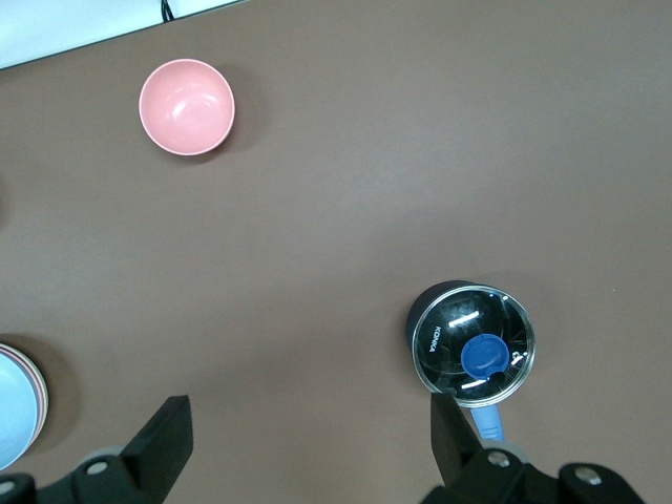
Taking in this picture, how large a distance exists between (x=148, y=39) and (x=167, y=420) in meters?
0.66

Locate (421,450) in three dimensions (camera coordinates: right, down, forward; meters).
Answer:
(0.136, 0.323, 0.662)

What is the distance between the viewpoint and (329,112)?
0.62 meters

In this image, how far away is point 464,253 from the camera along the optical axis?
2.091ft

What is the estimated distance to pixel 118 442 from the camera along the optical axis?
666 mm

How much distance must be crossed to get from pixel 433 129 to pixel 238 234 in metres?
0.34

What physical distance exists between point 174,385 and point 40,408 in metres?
0.20

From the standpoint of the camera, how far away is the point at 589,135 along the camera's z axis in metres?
0.62

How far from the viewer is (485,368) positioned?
0.55 m

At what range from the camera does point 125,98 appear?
624 millimetres

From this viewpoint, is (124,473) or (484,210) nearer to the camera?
(124,473)

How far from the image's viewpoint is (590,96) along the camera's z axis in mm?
617

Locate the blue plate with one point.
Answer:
[11,412]

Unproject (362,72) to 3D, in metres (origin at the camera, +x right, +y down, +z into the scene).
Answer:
(0.037, -0.276, 0.618)

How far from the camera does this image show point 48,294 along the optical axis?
25.48 inches

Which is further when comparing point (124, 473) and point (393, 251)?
point (393, 251)

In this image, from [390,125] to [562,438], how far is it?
1.892ft

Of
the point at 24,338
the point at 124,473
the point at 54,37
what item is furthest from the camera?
the point at 24,338
